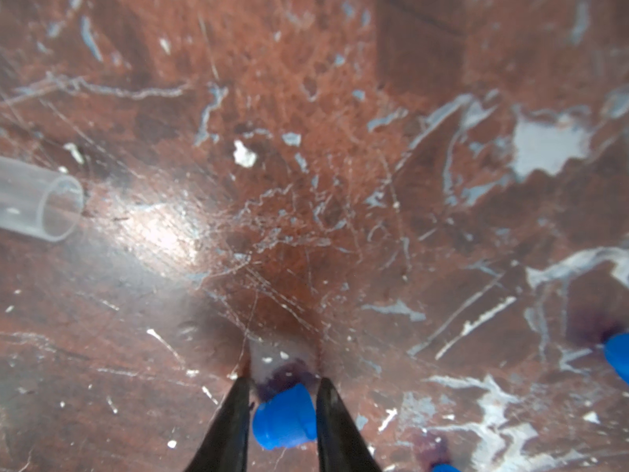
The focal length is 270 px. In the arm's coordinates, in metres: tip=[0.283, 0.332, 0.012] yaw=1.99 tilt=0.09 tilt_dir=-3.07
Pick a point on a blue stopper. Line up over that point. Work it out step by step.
Blue stopper: at (285, 417)
Spot straight below the gripper: (282, 389)
Offset right in the picture ≈ 0.001 m
Offset up in the picture ≈ -0.004 m
Picture right, in the arm's axes = (cos(yaw), sin(yaw)) = (cos(1.99), sin(1.99)) = (-0.407, 0.913)
Picture up, in the arm's axes = (-sin(yaw), cos(yaw)) = (-0.913, -0.407)
Move = offset right · picture right + offset up · picture up = 0.001 · (-0.407, 0.913) + (-0.004) · (-0.913, -0.407) = (0.003, 0.003) m
New position = tip + move = (0.283, 0.332) + (0.003, 0.003) = (0.286, 0.335) m
Distance to move = √(0.003² + 0.003²) = 0.004 m
Lined up before moving (within 0.02 m)? 0.004 < 0.02, so yes
